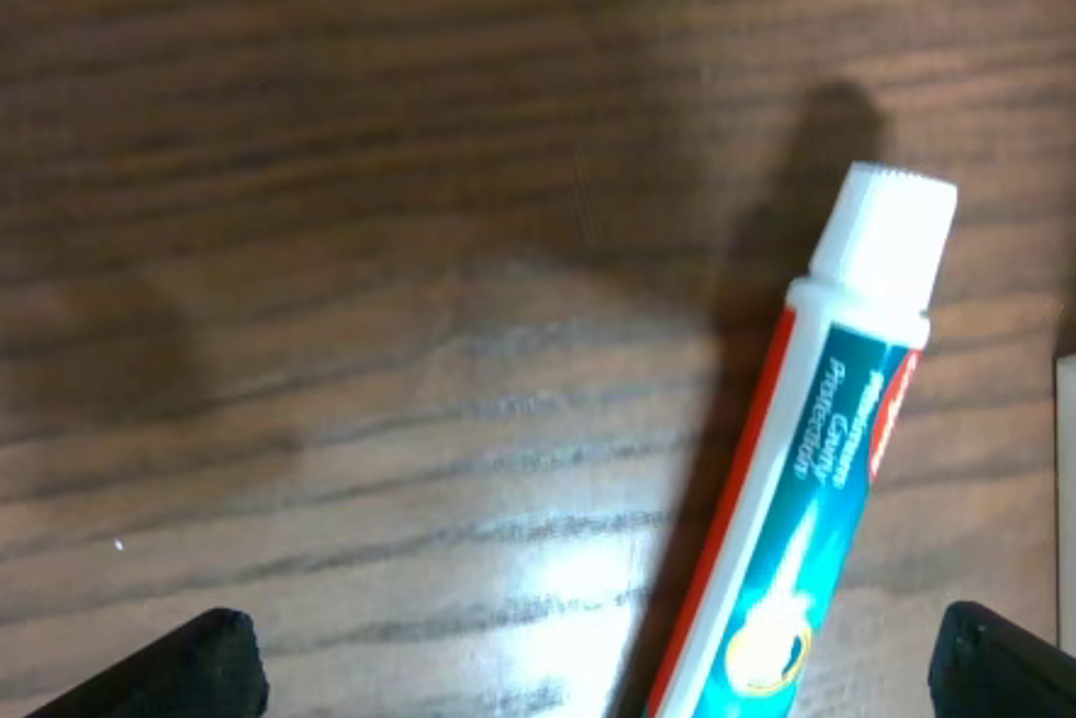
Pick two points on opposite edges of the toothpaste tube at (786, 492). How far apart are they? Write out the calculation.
Actual span ≈ 2.0 cm
Endpoints: (731, 473), (857, 517)
Span in pixels = √((857 - 731)² + (517 - 473)²) = 133 px
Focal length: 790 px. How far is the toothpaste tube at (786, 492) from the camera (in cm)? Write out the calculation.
Distance = focal length × actual span / span in pixels = 790 × 2.0 / 133 = 11.9 cm
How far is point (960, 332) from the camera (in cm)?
14.1
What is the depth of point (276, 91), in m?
0.111
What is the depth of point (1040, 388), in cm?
14.7
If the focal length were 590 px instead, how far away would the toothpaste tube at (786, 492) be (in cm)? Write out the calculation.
Distance = focal length × actual span / span in pixels = 590 × 2.0 / 133 = 8.9 cm
